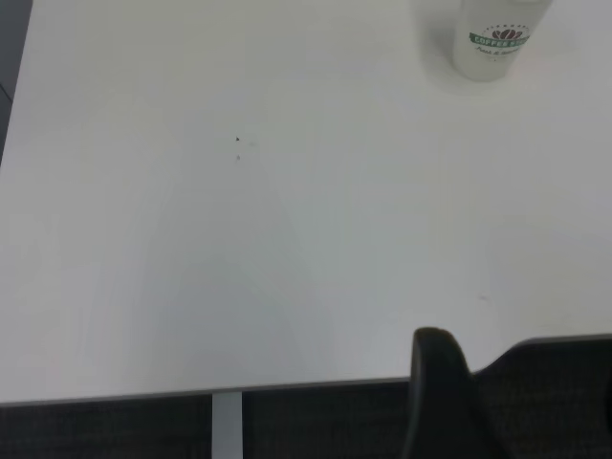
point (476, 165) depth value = 53.2 cm
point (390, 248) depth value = 49.8 cm
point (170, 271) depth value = 48.9 cm
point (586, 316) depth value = 47.1 cm
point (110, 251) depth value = 49.6 cm
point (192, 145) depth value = 54.2 cm
